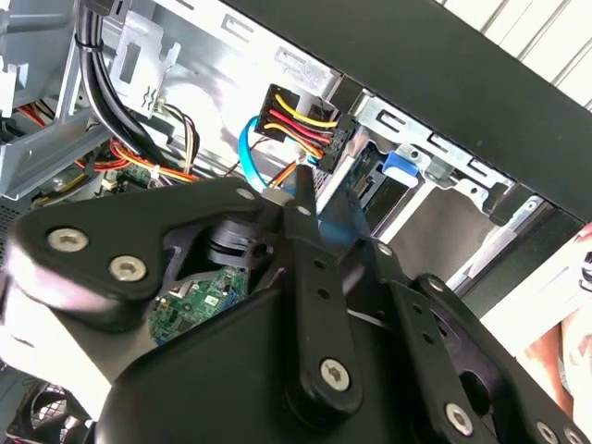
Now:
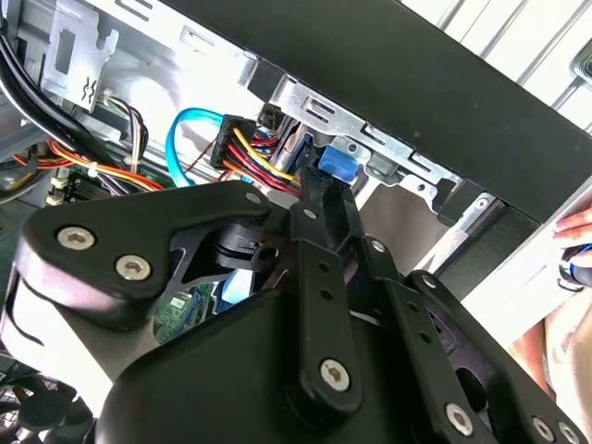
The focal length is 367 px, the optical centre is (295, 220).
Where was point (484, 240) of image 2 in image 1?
[532, 239]
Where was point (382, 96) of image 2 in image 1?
[450, 109]
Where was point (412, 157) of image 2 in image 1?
[470, 163]
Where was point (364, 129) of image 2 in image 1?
[430, 139]
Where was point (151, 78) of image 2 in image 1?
[198, 86]
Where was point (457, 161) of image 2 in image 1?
[514, 167]
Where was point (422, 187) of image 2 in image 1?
[474, 190]
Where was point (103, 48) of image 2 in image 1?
[165, 60]
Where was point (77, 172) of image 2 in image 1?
[124, 174]
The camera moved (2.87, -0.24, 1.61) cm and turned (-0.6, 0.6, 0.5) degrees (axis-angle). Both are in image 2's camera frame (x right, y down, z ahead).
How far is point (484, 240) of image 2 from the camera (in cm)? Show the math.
Match in image 1: (532, 239)
Lens distortion: small
Without the rotation = (532, 239) rotated by (0.6, -0.6, -0.5) degrees = (527, 233)
Parallax in x = 527 - 484 = 43 px
Pixels from centre = 527 - 295 = 232 px
Depth = (focal length × move right - pixels from centre × move ahead) / parallax = (367 × 2.87 - 232 × 1.61) / 43 = (1053.29 - 373.52) / 43 = 679.77 / 43 = 15.8 cm
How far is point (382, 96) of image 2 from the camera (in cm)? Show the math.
Match in image 1: (450, 109)
Lens distortion: small
Without the rotation = (450, 109) rotated by (0.6, -0.6, -0.5) degrees = (445, 104)
Parallax in x = 445 - 382 = 63 px
Pixels from centre = 445 - 295 = 150 px
Depth = (focal length × move right - pixels from centre × move ahead) / parallax = (367 × 2.87 - 150 × 1.61) / 63 = (1053.29 - 241.5) / 63 = 811.79 / 63 = 12.9 cm
